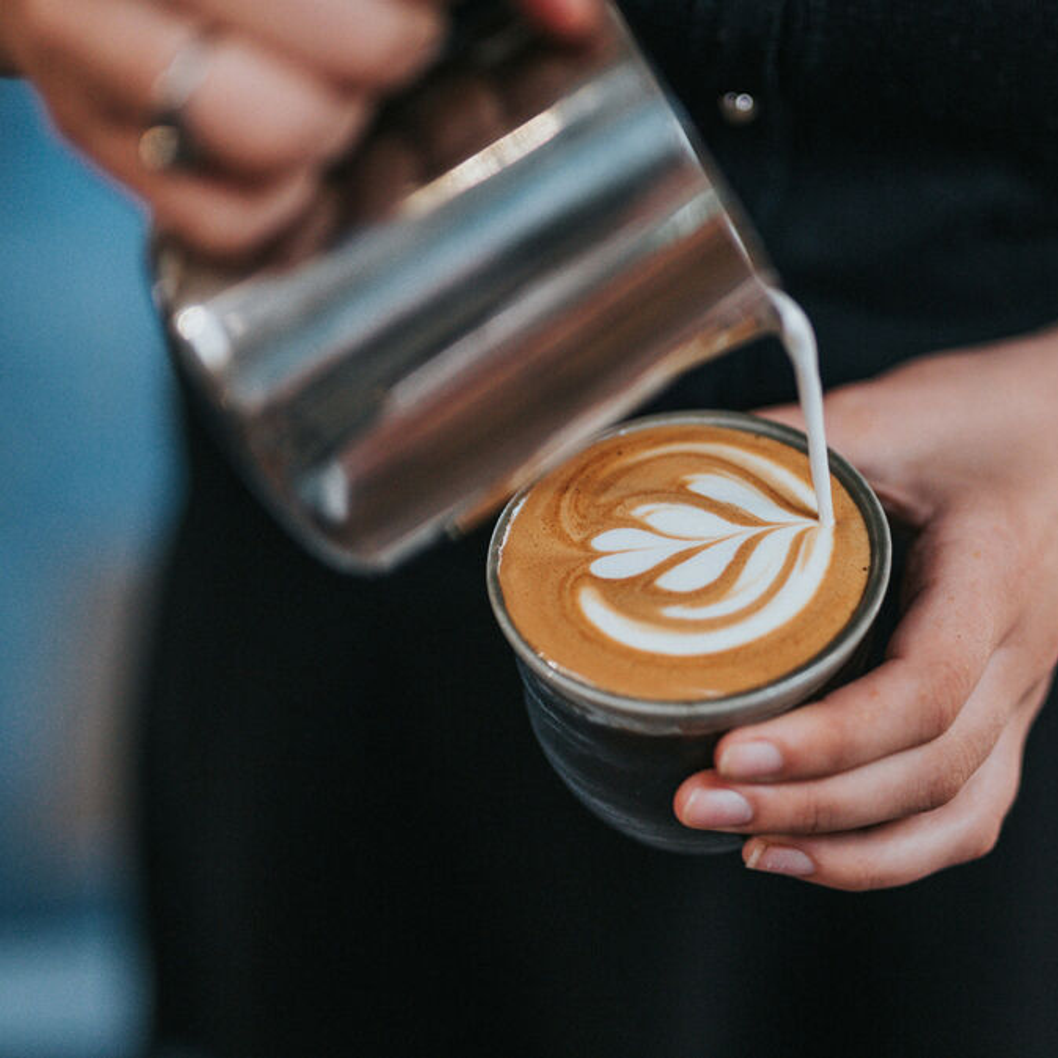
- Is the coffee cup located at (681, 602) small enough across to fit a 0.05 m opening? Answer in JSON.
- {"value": false}
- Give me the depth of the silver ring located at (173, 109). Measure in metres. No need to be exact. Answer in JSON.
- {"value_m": 0.30}
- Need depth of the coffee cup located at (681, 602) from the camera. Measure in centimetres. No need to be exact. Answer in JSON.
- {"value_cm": 42}
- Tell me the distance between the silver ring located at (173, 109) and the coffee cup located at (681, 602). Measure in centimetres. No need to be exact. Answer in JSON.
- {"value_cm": 18}
